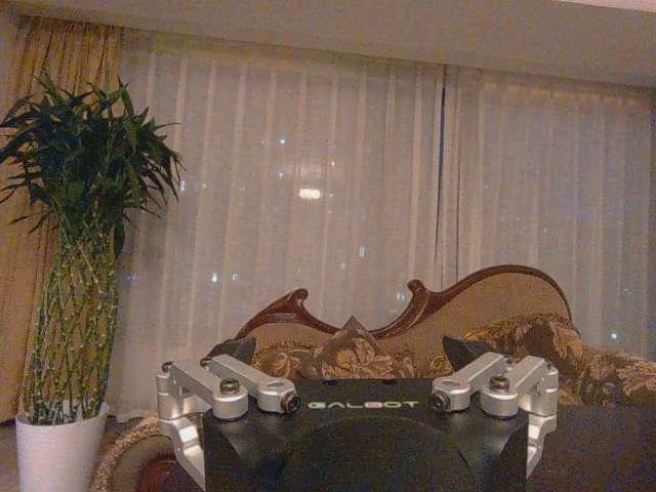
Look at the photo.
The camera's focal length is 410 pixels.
how far the curtain at (x=338, y=185) from the spot at pixel (x=550, y=56)
(Unit: meters)
roughly 1.44 metres

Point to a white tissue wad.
I can't see the white tissue wad here.

which is deeper the spot at pixel (x=630, y=419) or the spot at pixel (x=215, y=295)
the spot at pixel (x=215, y=295)

At what distance from the camera does the sofa at (x=432, y=343) appear in meters?
roughly 1.91 metres

how far is the spot at pixel (x=332, y=161) from the spot at pixel (x=396, y=160) in real life
(Unit: meters)
roughly 0.41 metres

